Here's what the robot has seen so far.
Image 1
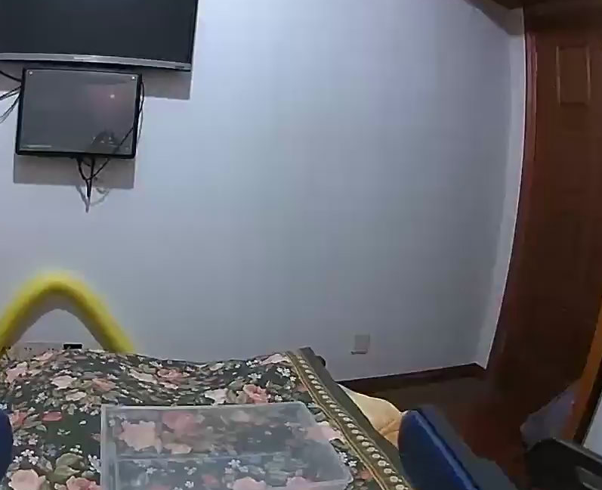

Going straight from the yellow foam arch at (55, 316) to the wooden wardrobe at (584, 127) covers 7.8 feet.
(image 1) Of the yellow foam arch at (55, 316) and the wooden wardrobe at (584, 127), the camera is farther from the wooden wardrobe.
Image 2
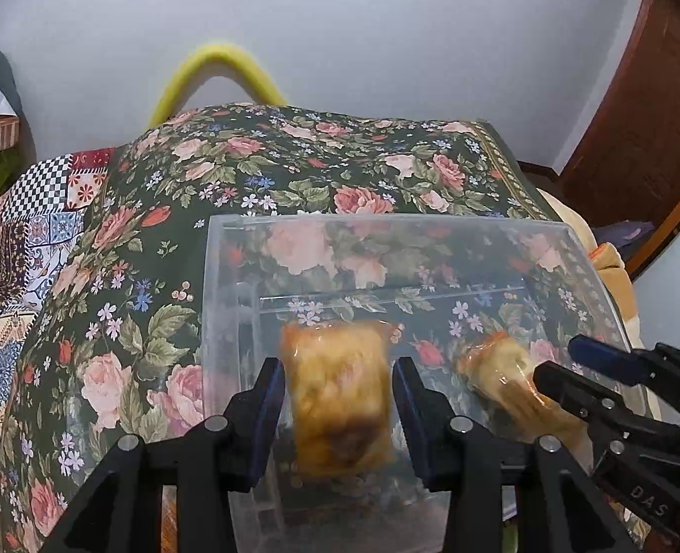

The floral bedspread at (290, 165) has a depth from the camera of 1.0 feet.
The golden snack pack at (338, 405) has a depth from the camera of 0.3 feet.
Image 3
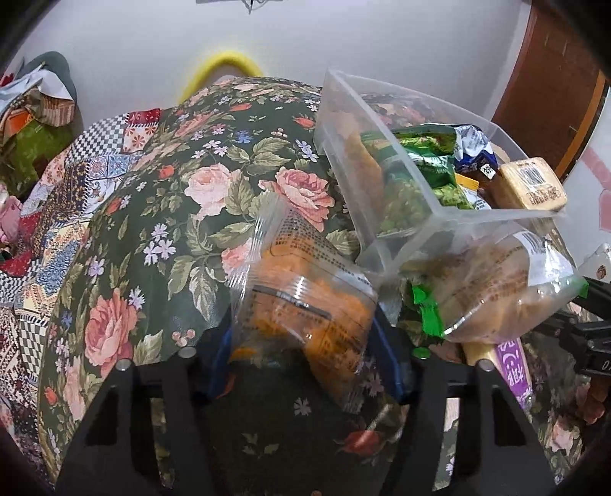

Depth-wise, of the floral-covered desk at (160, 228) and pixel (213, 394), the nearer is pixel (213, 394).
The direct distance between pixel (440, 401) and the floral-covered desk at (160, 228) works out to 0.5 feet.
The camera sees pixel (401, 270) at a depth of 0.4 feet.
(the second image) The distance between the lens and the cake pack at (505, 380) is 0.5 feet.
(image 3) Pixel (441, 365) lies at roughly 0.2 feet from the camera.
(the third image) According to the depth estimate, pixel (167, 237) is 0.4 feet from the camera.
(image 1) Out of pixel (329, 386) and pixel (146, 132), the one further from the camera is pixel (146, 132).
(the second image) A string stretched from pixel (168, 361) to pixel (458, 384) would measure 0.6 feet.
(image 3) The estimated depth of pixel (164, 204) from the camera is 0.5 feet.
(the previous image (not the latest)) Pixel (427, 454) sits 0.2 feet from the camera.
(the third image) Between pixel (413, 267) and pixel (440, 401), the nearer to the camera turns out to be pixel (440, 401).
